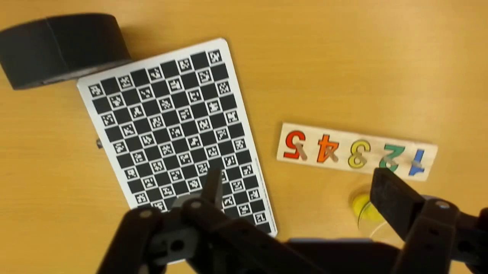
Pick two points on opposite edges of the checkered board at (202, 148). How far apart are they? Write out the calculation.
Actual size ~ 19.8 cm
Endpoints: (115, 172), (251, 135)
Size in the image = sqrt((251 - 115)**2 + (172 - 135)**2) = 141 px
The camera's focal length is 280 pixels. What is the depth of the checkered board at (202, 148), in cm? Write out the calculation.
Distance from the camera = focal length * actual size / size in the image = 280 * 19.8 / 141 = 39.3 cm
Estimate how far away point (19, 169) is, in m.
0.418
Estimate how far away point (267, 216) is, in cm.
42.2
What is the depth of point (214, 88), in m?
0.366
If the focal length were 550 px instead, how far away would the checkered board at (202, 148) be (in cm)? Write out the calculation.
Distance from the camera = focal length * actual size / size in the image = 550 * 19.8 / 141 = 77.2 cm
